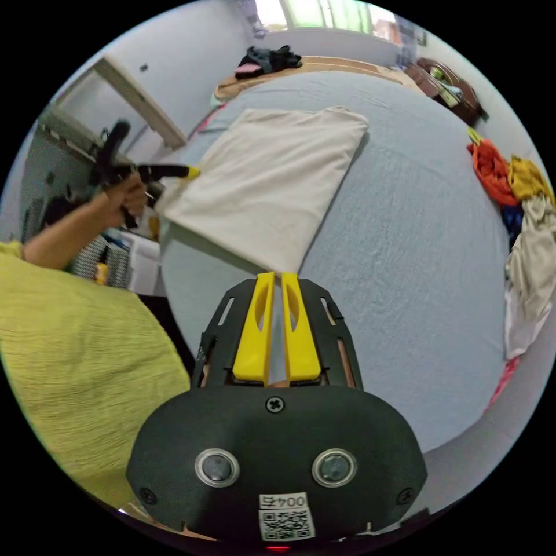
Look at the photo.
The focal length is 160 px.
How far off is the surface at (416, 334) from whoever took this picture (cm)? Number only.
21.6
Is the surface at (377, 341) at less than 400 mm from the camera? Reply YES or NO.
YES
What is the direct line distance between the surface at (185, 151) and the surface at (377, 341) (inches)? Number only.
29.8
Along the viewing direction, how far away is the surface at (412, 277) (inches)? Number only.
9.1
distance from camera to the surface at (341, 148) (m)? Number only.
0.283
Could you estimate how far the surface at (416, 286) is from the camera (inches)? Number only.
8.9
